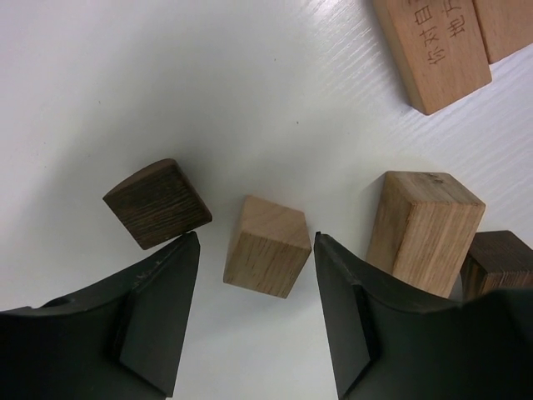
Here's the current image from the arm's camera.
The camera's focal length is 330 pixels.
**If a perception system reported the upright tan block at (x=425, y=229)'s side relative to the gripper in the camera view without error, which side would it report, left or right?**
right

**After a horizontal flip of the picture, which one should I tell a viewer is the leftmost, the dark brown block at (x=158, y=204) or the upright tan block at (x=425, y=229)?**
the upright tan block

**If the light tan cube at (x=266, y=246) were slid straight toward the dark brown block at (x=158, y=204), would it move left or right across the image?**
left

